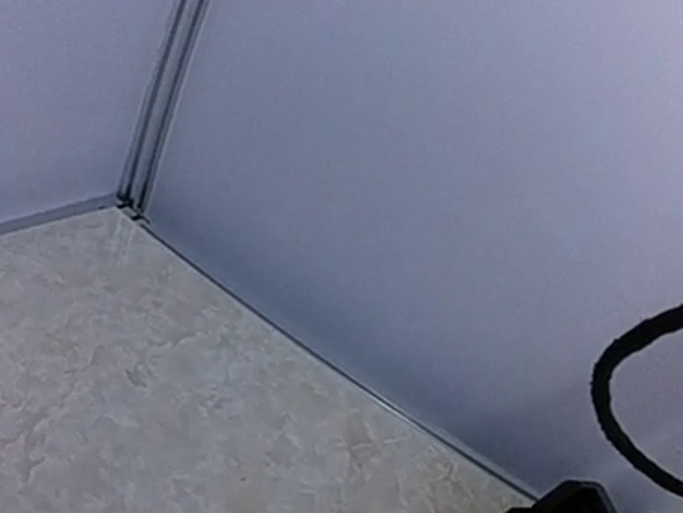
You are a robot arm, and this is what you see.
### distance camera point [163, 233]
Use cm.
84.7 cm

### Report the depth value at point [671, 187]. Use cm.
52.4 cm

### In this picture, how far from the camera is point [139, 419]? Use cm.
50.4 cm

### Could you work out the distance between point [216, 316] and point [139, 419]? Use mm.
179 mm

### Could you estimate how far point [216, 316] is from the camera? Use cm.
66.5 cm

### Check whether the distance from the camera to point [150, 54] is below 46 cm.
no

